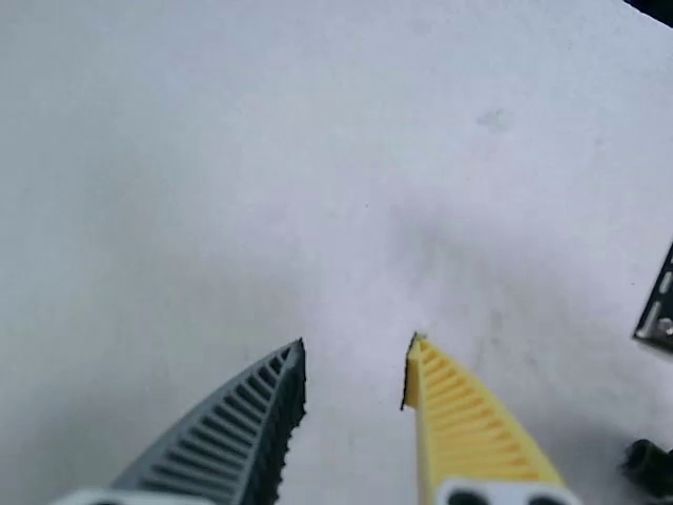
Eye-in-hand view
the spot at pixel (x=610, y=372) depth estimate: 8.5 inches
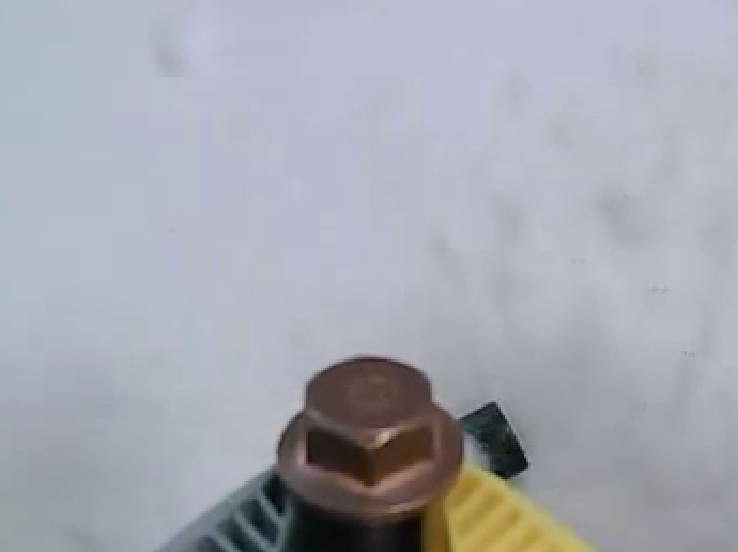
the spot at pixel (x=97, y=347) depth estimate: 10.1 inches
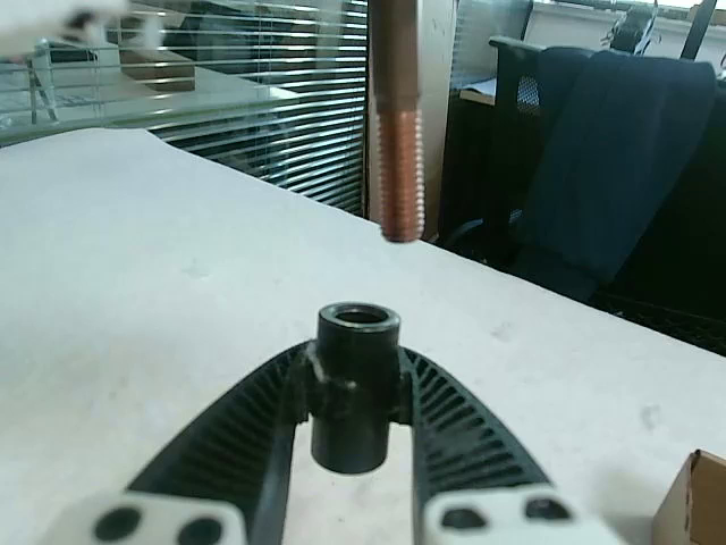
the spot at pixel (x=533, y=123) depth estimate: 20.5 inches
